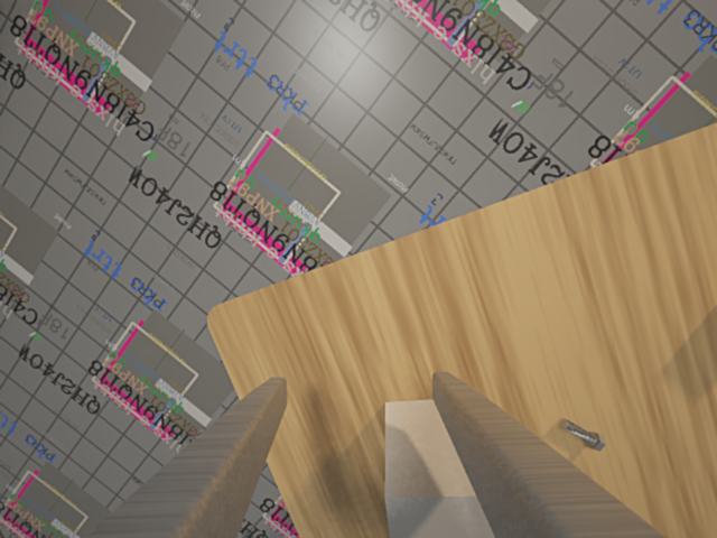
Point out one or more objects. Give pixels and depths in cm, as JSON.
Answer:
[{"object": "block", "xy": [427, 478], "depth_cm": 13.7}, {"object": "bolt", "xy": [585, 435], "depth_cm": 18.3}]

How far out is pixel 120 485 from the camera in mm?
228

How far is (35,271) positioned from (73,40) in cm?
15.0

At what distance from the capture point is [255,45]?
6.91 inches

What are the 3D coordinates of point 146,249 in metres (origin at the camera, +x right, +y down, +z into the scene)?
(-0.139, -0.013, 0.199)

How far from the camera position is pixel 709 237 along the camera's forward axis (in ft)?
0.55

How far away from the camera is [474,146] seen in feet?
0.57

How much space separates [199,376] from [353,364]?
107 mm

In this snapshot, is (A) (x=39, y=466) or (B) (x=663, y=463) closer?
(B) (x=663, y=463)

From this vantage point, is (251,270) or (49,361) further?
(49,361)

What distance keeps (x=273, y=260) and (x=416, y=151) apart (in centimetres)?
10.8

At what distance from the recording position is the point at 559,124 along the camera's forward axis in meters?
0.17

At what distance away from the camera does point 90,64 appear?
0.609 ft

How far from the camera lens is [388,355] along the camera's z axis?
19.4 centimetres

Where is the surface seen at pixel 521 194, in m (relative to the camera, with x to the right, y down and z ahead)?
(0.093, -0.042, 0.174)

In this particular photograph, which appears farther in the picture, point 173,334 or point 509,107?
point 173,334

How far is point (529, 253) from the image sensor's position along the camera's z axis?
178mm

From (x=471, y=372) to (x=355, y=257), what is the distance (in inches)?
4.03
